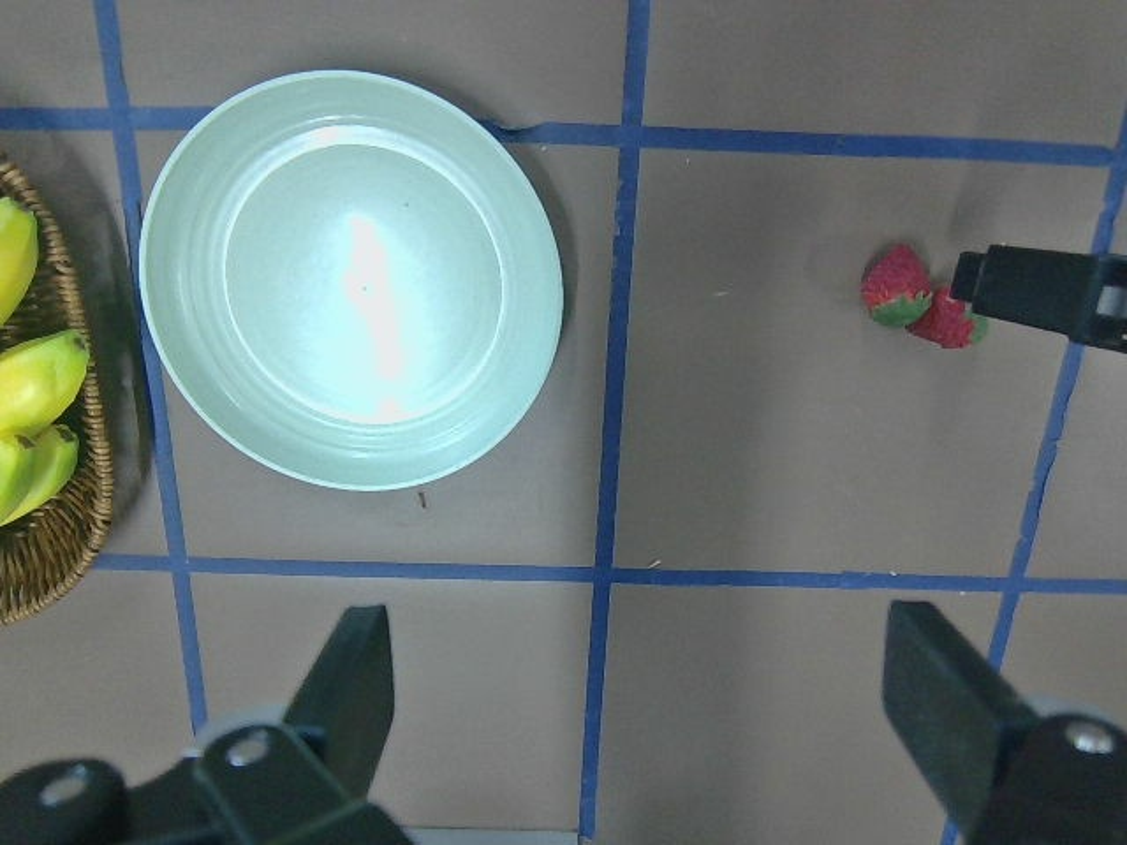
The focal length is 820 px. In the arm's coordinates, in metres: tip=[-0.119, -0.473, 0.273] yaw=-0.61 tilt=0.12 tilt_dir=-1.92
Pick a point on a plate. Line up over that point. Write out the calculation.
Plate: pixel (354, 289)
Spot straight below the gripper: (594, 324)
Offset right in the image ≈ -0.117 m
Offset up in the image ≈ 0.021 m
Image right, in the arm's axes = (cos(yaw), sin(yaw)) = (cos(-0.61), sin(-0.61)) = (0.820, -0.573)
Image up, in the arm's axes = (-sin(yaw), cos(yaw)) = (0.573, 0.820)
Move = offset right * image right + offset up * image up = -0.117 * (0.820, -0.573) + 0.021 * (0.573, 0.820) = (-0.084, 0.084) m
Goal = tip + move = (-0.119, -0.473) + (-0.084, 0.084) = (-0.203, -0.389) m
Distance to move = sqrt((-0.084)^2 + 0.084^2) = 0.119 m
Lined up already (within 0.02 m)? 0.119 >= 0.02, so no
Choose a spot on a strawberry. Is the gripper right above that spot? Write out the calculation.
Strawberry: pixel (893, 289)
Spot straight below the gripper: (594, 324)
Offset right in the image ≈ 0.141 m
Offset up in the image ≈ 0.019 m
Image right, in the arm's axes = (cos(yaw), sin(yaw)) = (cos(-0.61), sin(-0.61)) = (0.820, -0.573)
Image up, in the arm's axes = (-sin(yaw), cos(yaw)) = (0.573, 0.820)
Move = offset right * image right + offset up * image up = 0.141 * (0.820, -0.573) + 0.019 * (0.573, 0.820) = (0.127, -0.065) m
Goal = tip + move = (-0.119, -0.473) + (0.127, -0.065) = (0.008, -0.538) m
Distance to move = sqrt(0.127^2 + (-0.065)^2) = 0.143 m
Lined up (within 0.02 m)? 0.143 >= 0.02, so no
